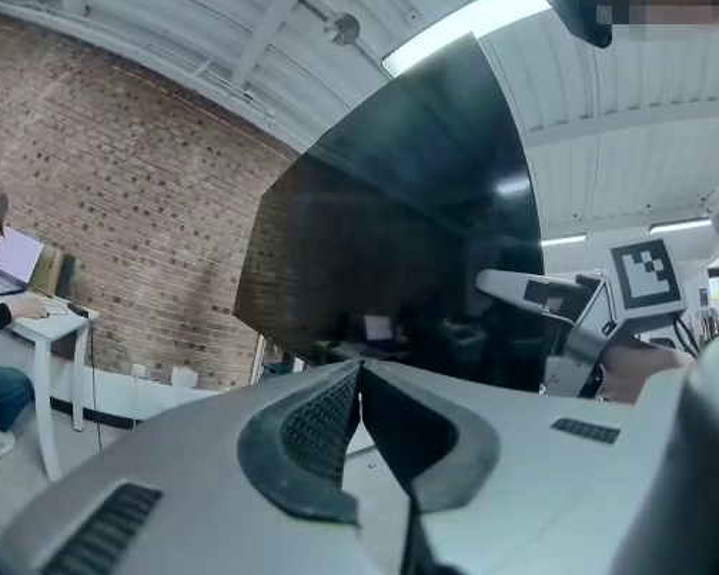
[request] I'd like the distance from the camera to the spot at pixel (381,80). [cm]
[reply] 123 cm.
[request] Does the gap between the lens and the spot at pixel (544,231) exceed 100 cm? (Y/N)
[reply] Y.
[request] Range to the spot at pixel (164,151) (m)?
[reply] 1.00 m.
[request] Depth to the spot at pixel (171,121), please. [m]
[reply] 0.98 m.
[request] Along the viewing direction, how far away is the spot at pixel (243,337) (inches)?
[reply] 59 in.
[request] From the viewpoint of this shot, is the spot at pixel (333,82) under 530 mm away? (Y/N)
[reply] N.
